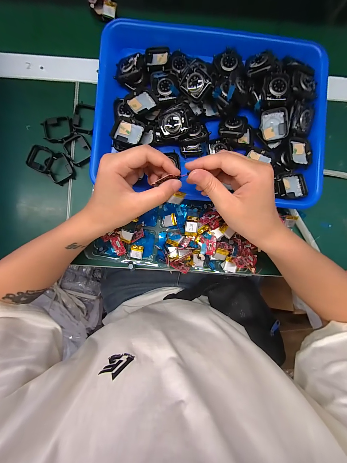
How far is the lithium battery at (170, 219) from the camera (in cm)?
28.7
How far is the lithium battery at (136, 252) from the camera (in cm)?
29.0
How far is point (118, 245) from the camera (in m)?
0.279
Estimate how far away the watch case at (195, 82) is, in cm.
25.6
